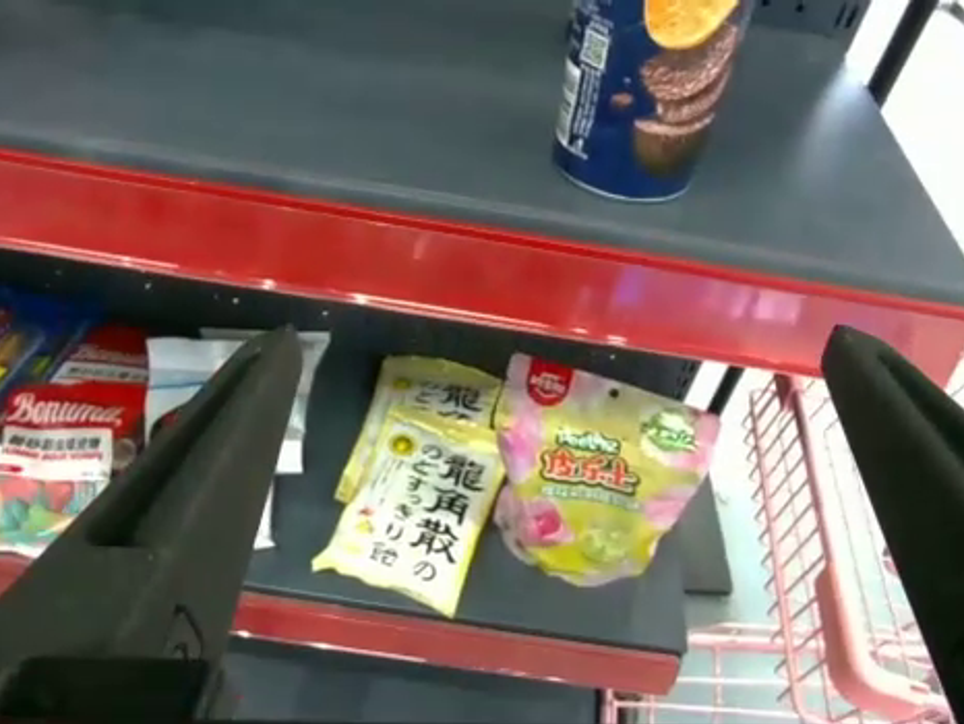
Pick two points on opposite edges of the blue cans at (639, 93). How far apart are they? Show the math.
Physical span: about 6.2 cm
Edge pixels: (563, 84), (717, 104)
Apparent span = sqrt((717 - 563)^2 + (104 - 84)^2) = 155 px
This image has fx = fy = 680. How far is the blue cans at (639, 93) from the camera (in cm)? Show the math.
Depth = focal length * physical span / apparent span = 680 * 6.2 / 155 = 27.2 cm
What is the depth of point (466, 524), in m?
0.619
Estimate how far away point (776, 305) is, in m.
0.281
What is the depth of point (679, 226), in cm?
28.3
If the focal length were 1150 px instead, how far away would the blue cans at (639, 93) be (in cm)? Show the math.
Depth = focal length * physical span / apparent span = 1150 * 6.2 / 155 = 46.0 cm
